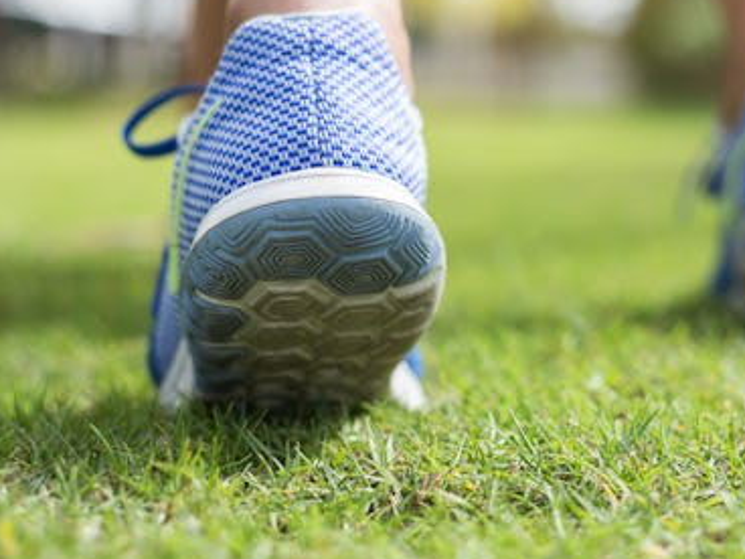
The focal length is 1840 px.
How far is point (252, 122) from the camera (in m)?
0.59
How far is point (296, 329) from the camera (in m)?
0.58
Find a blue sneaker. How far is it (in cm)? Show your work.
Location: (294, 223)
Endpoints: (278, 406), (314, 17)
Size in pixels = √((314 − 278)² + (406 − 17)²) = 391 px
Actual size ≈ 12.5 cm
Depth = focal length × actual size / size in pixels = 1840 × 12.5 / 391 = 58.8 cm
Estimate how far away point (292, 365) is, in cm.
60.2
